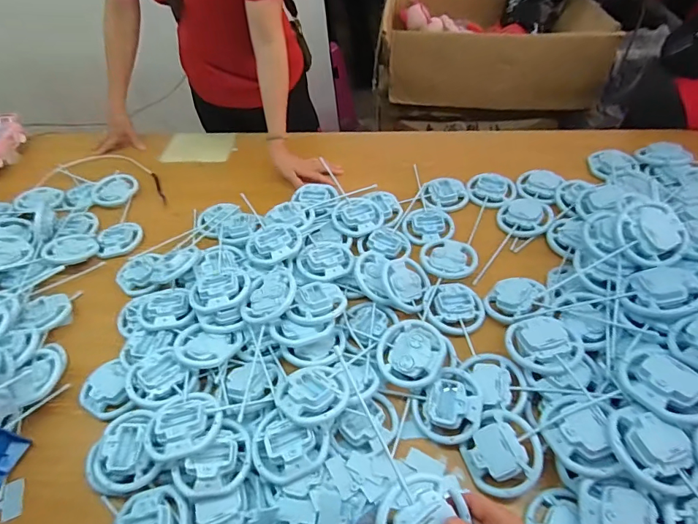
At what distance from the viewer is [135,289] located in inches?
32.98

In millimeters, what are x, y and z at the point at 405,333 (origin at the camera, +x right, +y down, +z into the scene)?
(88, 112, 664)

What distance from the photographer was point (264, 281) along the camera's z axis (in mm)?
741

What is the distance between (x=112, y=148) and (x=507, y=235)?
1092 mm

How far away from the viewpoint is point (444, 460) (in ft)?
1.95

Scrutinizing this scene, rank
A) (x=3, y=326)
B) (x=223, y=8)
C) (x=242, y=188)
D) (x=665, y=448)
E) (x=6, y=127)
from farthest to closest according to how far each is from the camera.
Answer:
(x=6, y=127), (x=242, y=188), (x=223, y=8), (x=3, y=326), (x=665, y=448)

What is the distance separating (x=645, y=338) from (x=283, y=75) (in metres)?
0.86

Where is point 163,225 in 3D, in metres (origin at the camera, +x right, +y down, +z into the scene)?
(-0.426, -0.083, 0.970)

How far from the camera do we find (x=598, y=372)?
612mm

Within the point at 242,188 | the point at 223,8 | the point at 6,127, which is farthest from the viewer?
the point at 6,127

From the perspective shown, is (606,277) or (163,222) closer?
(606,277)

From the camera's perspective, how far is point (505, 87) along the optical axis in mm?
1515

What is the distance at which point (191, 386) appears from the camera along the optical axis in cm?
65.5

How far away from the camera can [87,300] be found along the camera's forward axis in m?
0.85

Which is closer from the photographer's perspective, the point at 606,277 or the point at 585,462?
the point at 585,462

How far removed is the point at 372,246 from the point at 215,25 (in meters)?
0.63

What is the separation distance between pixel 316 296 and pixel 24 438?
49.1cm

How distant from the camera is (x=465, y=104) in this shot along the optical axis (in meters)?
1.60

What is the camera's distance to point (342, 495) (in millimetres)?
546

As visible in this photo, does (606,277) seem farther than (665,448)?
Yes

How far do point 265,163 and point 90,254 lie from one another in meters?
0.46

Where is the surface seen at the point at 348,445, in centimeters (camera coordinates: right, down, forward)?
(-0.1, 25.9, 59.8)

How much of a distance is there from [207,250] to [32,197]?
1.852 feet
